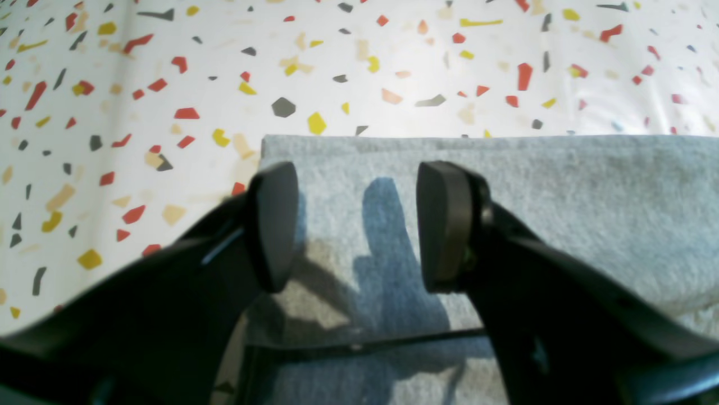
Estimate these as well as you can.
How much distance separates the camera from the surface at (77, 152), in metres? 0.174
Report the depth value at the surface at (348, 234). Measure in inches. 6.0
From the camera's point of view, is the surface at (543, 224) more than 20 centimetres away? nope
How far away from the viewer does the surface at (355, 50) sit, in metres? 0.193
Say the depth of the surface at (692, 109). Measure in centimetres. 18.0
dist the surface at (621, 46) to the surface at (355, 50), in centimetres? 17.1
